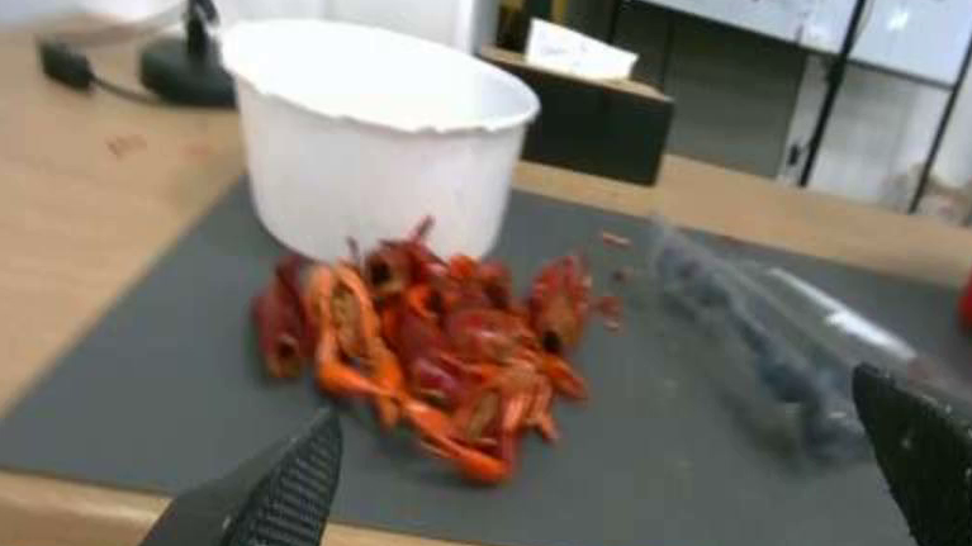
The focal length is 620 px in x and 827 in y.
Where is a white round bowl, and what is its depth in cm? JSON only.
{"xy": [346, 127], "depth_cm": 37.7}
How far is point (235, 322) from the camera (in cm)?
36.5
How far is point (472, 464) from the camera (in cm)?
29.5
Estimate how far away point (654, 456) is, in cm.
35.1
